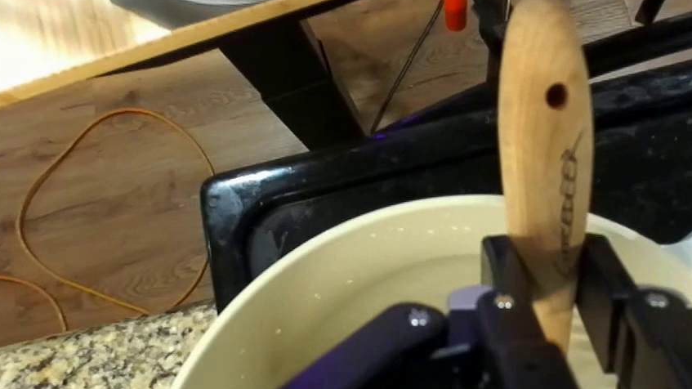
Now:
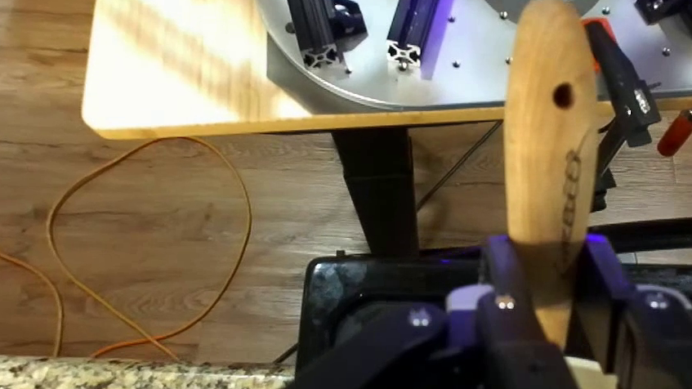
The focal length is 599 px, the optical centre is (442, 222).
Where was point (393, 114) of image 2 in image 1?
[257, 7]
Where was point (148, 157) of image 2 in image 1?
[94, 141]
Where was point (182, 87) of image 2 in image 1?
[25, 38]
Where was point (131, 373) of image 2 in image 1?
[70, 344]
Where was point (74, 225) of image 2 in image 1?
[45, 227]
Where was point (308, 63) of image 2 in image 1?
out of view
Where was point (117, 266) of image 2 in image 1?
[99, 256]
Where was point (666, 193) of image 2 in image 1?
hidden
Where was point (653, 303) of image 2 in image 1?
on the gripper
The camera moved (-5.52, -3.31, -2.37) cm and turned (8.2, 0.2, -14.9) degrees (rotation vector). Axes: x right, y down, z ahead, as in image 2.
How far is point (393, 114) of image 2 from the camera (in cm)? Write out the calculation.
Match in image 1: (257, 7)
Lens distortion: small
Corrected for the turn = (257, 7) rotated by (-8.2, -0.2, 14.9) degrees = (311, 60)
Disparity in x = 311 − 393 = -82 px
Pixels from centre = 311 − 442 = -131 px
Depth = (focal length × move right − pixels from centre × move ahead) / disparity = (599 × (-5.52) − (-131) × (-2.37)) / (-82) = (-3306.48 − 310.47) / (-82) = -3616.95 / (-82) = 44.1 cm
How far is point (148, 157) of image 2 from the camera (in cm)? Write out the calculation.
Match in image 1: (94, 141)
Lens distortion: small
Corrected for the turn = (94, 141) rotated by (-8.2, -0.2, 14.9) degrees = (119, 141)
Disparity in x = 119 − 148 = -29 px
Pixels from centre = 119 − 442 = -323 px
Depth = (focal length × move right − pixels from centre × move ahead) / disparity = (599 × (-5.52) − (-323) × (-2.37)) / (-29) = (-3306.48 − 765.51) / (-29) = -4071.99 / (-29) = 140.4 cm
